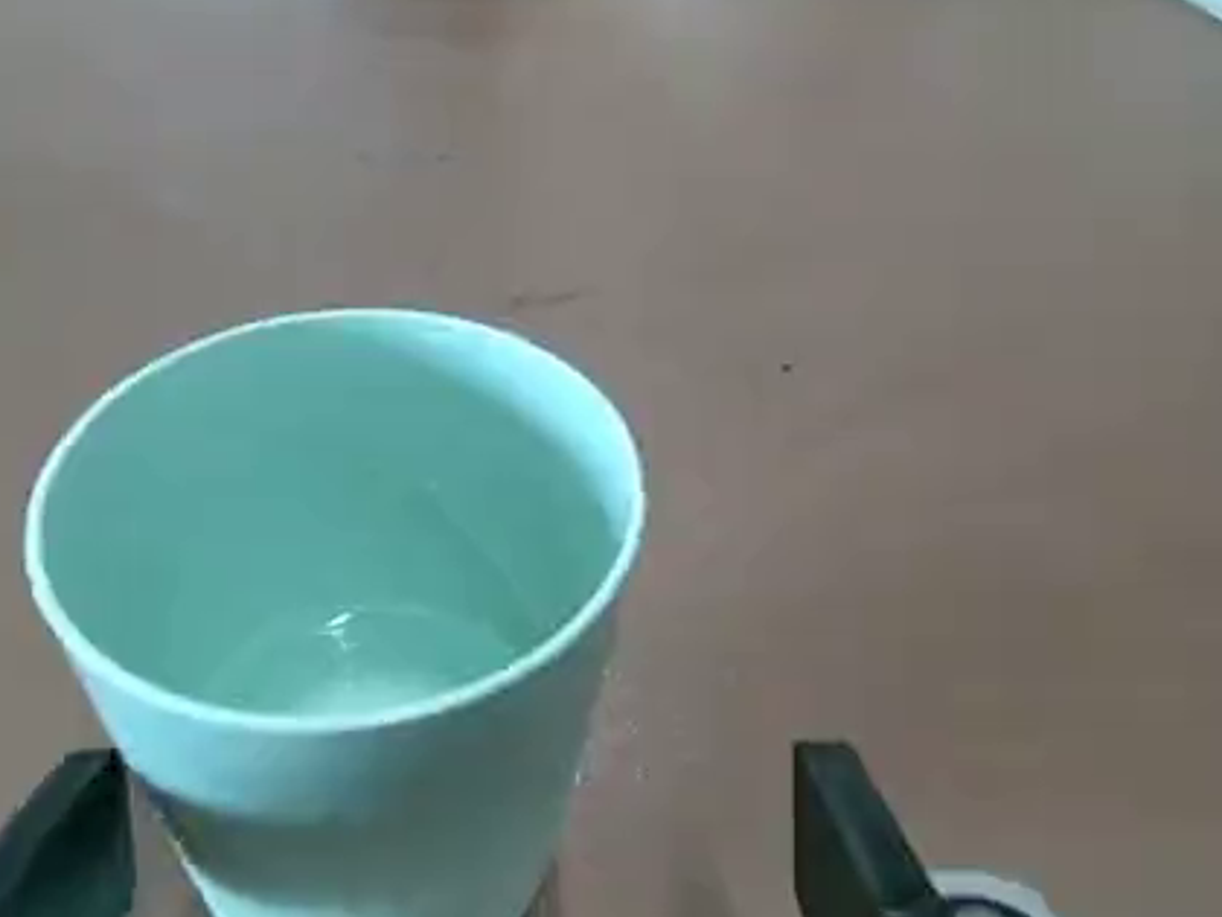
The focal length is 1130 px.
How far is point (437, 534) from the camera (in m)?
0.194
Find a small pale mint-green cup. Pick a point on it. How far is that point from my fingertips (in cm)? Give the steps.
Where the fingertips would meet: pixel (471, 751), depth ≈ 15.6 cm
Small pale mint-green cup: pixel (333, 548), depth ≈ 19.6 cm
Forward = object depth - fingertip depth = 19.6 - 15.6 = 4.0 cm
Right of the fingertips ≈ -2.6 cm
Down from the fingertips ≈ -2.1 cm
Total distance = √(forward² + right² + down²) = √(4.0² + (-2.6)² + (-2.1)²) = 5.2 cm
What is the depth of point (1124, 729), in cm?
21.4
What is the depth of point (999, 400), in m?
0.297
